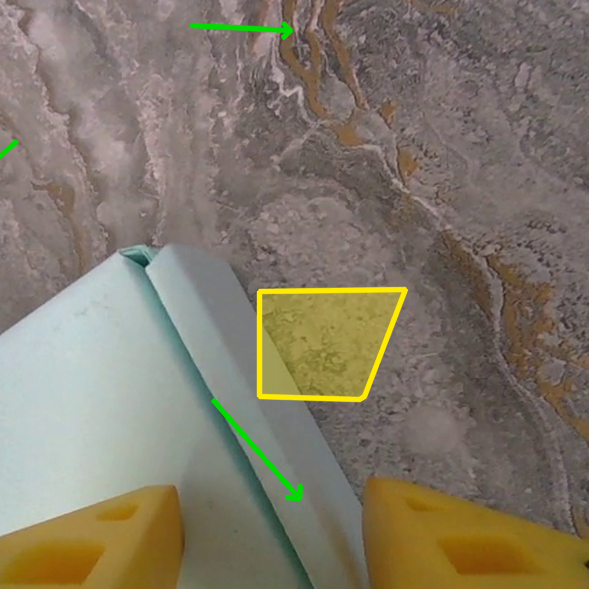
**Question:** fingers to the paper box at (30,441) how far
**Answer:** Around 48 mm, I'd say.

